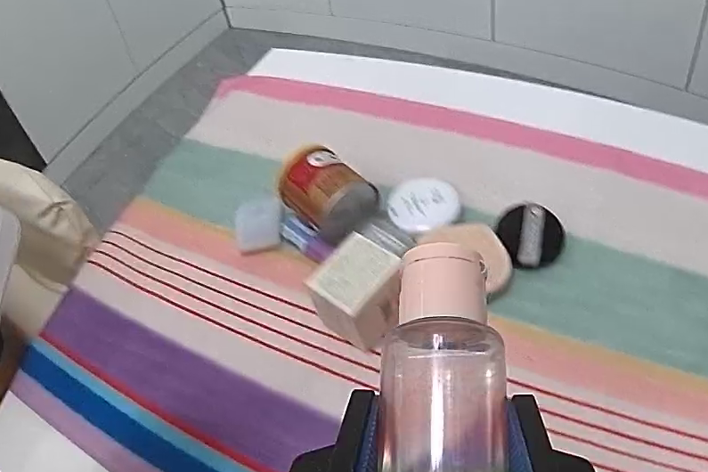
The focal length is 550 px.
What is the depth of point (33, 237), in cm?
42.8
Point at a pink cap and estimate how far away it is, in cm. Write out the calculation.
Location: (440, 275)
Edge pixels: (401, 282), (483, 282)
Apparent size = 483 − 401 = 82 px
True size ≈ 1.9 cm
Depth = focal length × true size ÷ apparent size = 550 × 1.9 ÷ 82 = 12.7 cm
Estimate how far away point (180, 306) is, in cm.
39.9
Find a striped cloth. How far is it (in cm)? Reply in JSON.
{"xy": [188, 364], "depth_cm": 36.9}
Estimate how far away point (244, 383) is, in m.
0.36
